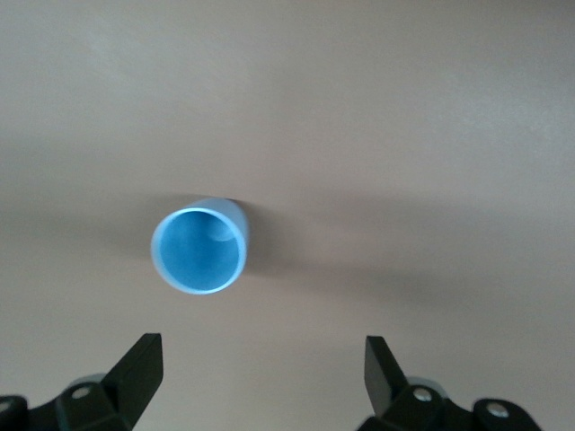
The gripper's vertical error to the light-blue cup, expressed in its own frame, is 0.5 cm up.
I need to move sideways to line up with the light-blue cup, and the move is 8.6 cm to the left.
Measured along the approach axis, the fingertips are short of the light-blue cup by 22.8 cm.
